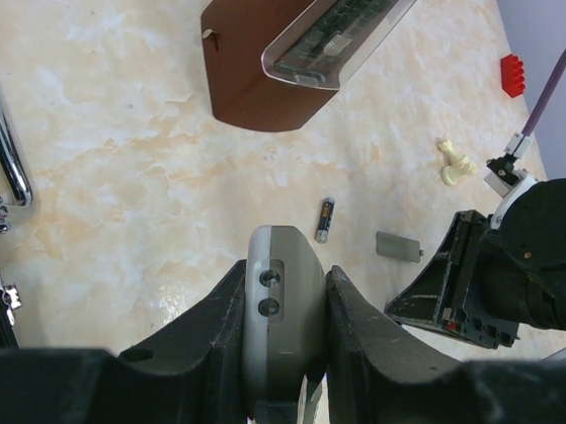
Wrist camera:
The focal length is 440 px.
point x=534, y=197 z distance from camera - 24.9 cm
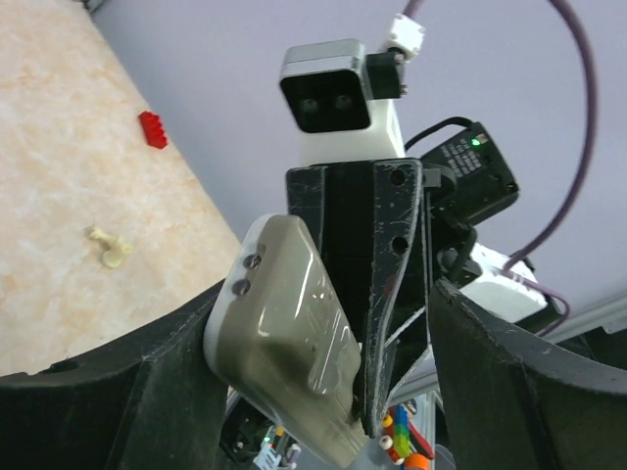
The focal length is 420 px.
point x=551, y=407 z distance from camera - 5.9 cm
